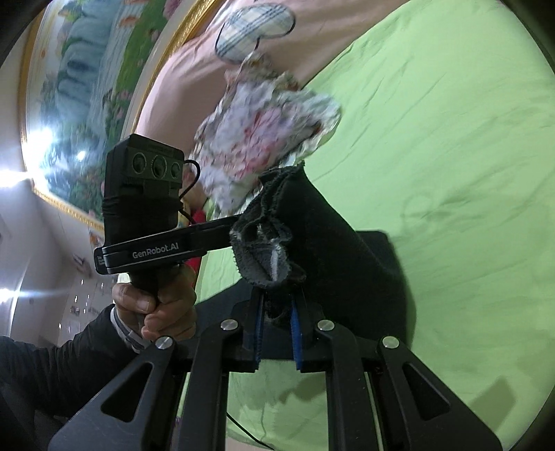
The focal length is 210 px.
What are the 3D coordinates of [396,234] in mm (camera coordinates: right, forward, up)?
(137, 214, -7)

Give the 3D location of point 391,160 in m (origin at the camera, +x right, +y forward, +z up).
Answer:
(0.160, 0.253, 0.094)

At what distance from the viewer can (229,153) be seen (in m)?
0.499

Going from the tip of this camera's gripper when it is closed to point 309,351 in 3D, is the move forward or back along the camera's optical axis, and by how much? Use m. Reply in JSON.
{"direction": "back", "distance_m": 0.062}

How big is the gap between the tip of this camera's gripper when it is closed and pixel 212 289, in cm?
47.1

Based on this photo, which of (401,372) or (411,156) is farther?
(411,156)

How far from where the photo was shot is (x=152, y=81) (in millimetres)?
546

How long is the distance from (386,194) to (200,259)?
60.9 centimetres

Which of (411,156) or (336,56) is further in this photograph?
(336,56)

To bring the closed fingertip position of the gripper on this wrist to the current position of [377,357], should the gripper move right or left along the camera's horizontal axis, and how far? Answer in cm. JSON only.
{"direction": "right", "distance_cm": 3.5}

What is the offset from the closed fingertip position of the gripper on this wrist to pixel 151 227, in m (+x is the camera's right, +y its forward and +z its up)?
(-0.105, 0.029, 0.037)

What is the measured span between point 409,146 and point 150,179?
302 millimetres

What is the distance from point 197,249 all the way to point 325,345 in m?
0.118

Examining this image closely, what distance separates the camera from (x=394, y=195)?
23.3 cm

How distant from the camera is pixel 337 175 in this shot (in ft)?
1.120

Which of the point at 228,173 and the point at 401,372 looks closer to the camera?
the point at 401,372

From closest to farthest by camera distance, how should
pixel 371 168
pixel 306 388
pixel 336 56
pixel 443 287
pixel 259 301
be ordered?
pixel 259 301, pixel 443 287, pixel 306 388, pixel 371 168, pixel 336 56

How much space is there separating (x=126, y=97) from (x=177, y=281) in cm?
92.8

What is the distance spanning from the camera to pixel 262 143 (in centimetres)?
45.3

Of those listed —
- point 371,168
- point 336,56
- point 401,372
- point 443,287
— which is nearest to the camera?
point 401,372

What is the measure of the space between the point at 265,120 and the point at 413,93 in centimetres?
31.3

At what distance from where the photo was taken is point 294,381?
239 mm

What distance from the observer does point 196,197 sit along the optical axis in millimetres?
742

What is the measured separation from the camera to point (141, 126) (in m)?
0.513

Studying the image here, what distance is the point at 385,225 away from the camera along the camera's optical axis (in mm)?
231

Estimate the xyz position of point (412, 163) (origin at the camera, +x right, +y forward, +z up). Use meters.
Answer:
(0.174, 0.221, 0.082)

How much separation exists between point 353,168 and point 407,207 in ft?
0.420
